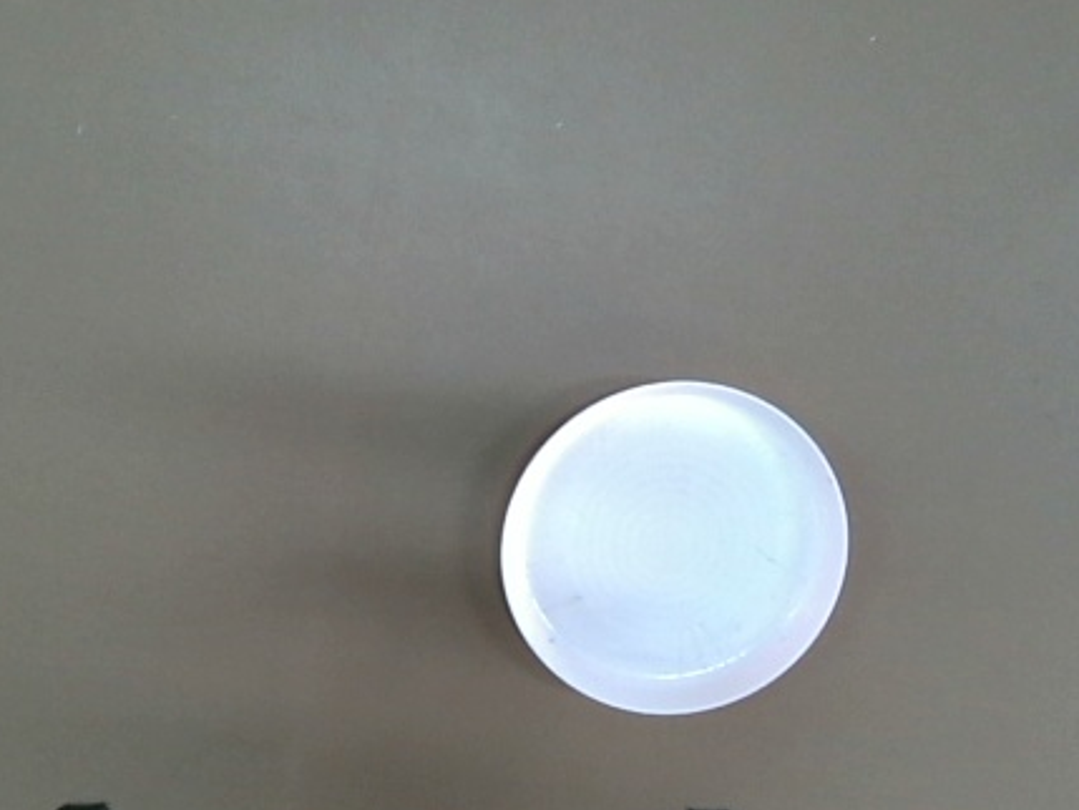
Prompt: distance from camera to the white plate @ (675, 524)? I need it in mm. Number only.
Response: 535

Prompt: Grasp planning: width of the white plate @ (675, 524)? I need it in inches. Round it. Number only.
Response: 7

